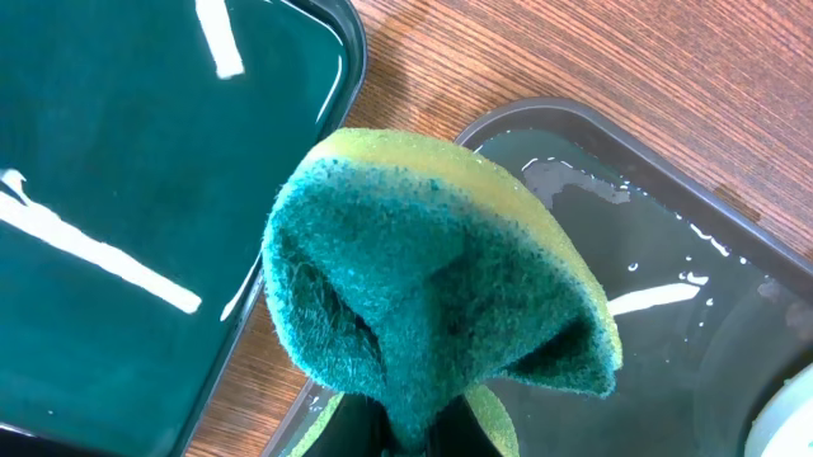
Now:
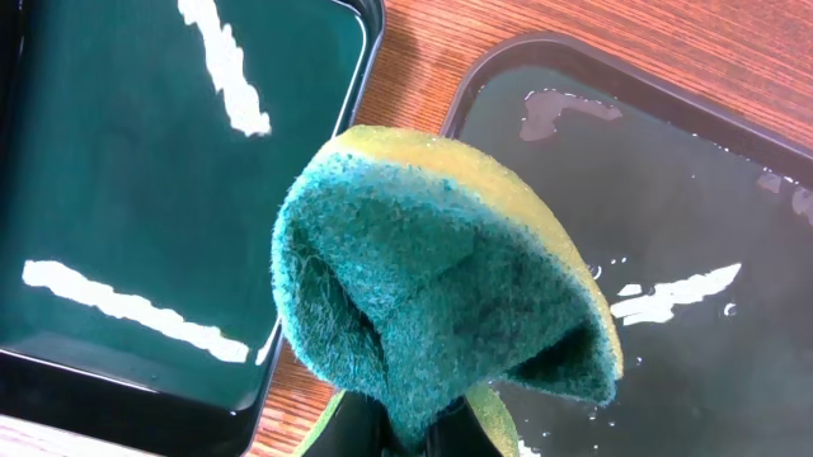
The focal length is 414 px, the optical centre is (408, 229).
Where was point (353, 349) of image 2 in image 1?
moved
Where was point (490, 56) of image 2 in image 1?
[500, 115]
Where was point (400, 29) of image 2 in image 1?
[389, 61]
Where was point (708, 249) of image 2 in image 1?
[689, 350]
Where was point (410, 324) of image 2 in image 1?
moved
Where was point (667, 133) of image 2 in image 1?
[674, 226]
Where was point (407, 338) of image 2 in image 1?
moved
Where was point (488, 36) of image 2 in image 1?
[494, 85]
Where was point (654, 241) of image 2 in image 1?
[636, 336]
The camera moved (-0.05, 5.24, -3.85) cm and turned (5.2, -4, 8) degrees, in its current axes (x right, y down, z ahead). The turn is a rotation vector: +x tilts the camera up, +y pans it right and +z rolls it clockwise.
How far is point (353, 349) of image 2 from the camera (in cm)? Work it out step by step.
In image 1: it moved, so can't triangulate
Depth ≈ 7.6 cm
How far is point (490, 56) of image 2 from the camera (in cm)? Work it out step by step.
In image 1: (500, 115)
Lens distortion: small
Without the rotation = (500, 115) rotated by (-5.2, 4, -8) degrees = (514, 139)
Disparity in y = 139 - 56 = 83 px
Pixels from centre = 139 - 229 = -90 px
Depth = (focal length × move down - pixels from centre × move ahead) / disparity = (414 × 5.24 - (-90) × (-3.85)) / 83 = (2169.36 - 346.5) / 83 = 1822.86 / 83 = 22.0 cm
